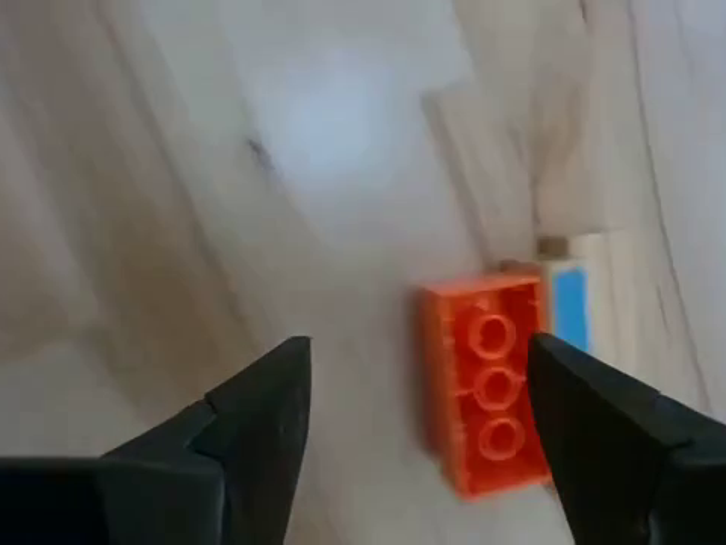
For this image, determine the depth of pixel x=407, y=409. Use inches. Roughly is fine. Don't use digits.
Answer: Seven inches
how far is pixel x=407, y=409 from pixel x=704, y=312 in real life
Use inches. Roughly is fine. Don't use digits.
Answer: Five inches
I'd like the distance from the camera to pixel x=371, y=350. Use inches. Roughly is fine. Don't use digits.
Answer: Six inches
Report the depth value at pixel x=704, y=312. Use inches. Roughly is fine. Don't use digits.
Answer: Seven inches
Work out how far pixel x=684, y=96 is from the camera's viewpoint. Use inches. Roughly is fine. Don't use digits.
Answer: Seven inches
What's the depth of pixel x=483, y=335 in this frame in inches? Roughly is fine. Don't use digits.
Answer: Six inches
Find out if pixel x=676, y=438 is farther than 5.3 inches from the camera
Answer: No
